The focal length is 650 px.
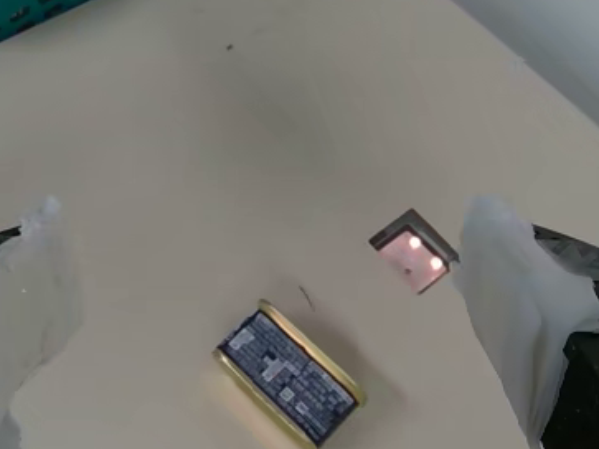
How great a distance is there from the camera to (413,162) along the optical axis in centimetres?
56.6

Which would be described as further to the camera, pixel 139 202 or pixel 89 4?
pixel 89 4

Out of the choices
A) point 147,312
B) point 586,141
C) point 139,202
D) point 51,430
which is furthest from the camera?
point 586,141

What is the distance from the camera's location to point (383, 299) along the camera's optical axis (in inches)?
19.88

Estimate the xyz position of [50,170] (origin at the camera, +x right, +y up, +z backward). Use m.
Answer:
(-0.210, 0.045, -0.549)

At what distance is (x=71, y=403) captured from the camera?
45.9cm

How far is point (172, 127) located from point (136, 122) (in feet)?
0.107

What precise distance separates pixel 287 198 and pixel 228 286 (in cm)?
9.2

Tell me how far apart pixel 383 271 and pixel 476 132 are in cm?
16.6

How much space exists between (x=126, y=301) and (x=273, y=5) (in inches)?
13.05

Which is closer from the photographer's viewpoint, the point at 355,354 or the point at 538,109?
the point at 355,354

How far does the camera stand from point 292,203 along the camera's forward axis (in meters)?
0.542

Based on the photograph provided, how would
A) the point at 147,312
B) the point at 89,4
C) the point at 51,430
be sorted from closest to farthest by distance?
the point at 51,430 → the point at 147,312 → the point at 89,4

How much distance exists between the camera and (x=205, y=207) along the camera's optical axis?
21.21 inches

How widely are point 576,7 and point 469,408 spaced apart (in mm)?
387

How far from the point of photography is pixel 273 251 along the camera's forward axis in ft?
1.710

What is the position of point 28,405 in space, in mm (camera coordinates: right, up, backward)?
(-193, -129, -457)

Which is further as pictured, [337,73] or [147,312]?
[337,73]

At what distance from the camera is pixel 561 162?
1.878 ft

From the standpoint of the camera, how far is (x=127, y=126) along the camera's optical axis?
1.881 feet

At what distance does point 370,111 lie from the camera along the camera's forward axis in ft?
1.939

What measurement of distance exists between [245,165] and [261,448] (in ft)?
0.770

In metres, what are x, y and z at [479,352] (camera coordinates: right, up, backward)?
(0.137, -0.097, -0.488)
